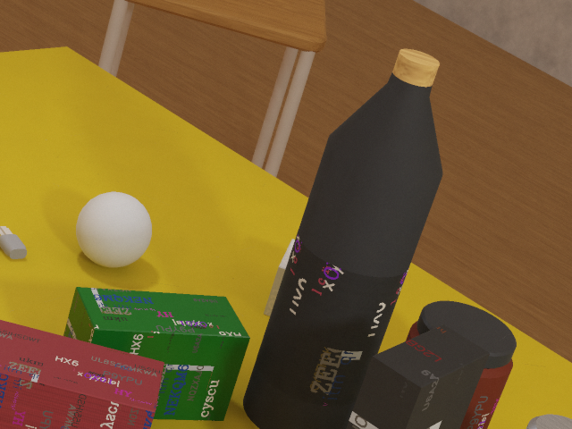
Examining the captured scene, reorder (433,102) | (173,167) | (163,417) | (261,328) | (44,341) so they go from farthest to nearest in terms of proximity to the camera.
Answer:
(433,102), (173,167), (261,328), (163,417), (44,341)

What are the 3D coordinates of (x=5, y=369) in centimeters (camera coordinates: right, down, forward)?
(-18.6, 10.3, 96.1)

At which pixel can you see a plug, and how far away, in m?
(12,244), 1.247 m

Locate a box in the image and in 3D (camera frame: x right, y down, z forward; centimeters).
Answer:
(172, 338), at (-8.3, 9.0, 106.0)

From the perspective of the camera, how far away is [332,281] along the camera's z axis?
1.058m

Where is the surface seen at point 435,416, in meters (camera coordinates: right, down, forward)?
(0.096, 0.130, 0.933)

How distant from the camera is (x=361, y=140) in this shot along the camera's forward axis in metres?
1.029

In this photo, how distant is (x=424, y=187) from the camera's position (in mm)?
1035

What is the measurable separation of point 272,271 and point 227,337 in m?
0.296

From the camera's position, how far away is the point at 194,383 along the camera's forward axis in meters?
1.088

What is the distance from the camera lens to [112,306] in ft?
3.502

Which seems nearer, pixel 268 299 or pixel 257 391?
pixel 257 391

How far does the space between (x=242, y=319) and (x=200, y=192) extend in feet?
0.808

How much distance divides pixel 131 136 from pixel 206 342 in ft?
1.741

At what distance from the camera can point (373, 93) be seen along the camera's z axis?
13.522 ft

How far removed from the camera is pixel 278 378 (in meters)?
1.102

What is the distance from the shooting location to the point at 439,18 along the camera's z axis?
16.572 ft

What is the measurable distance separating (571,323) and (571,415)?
1.879m

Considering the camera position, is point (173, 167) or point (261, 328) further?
point (173, 167)
